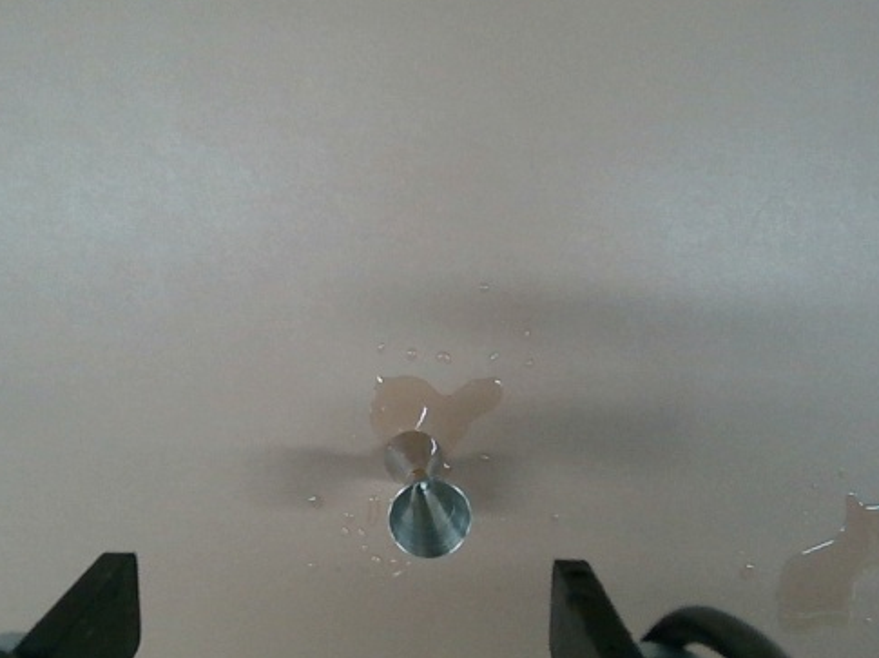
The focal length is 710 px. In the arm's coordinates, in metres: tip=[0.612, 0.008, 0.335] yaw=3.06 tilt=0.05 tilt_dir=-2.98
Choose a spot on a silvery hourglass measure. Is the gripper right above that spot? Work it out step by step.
Silvery hourglass measure: at (423, 495)
Spot straight below the gripper: (353, 378)
Error right in the picture: about 0.041 m
Error up in the picture: about -0.054 m
Picture right, in the arm's axes = (cos(yaw), sin(yaw)) = (cos(3.06), sin(3.06)) = (-0.997, 0.082)
Picture up, in the arm's axes = (-sin(yaw), cos(yaw)) = (-0.082, -0.997)
Move = error right * picture right + error up * picture up = 0.041 * (-0.997, 0.082) + (-0.054) * (-0.082, -0.997) = (-0.036, 0.057) m
Goal = tip + move = (0.612, 0.008) + (-0.036, 0.057) = (0.576, 0.065) m
Distance to move = sqrt((-0.036)^2 + 0.057^2) = 0.067 m
Lined up (within 0.02 m)? 0.067 >= 0.02, so no
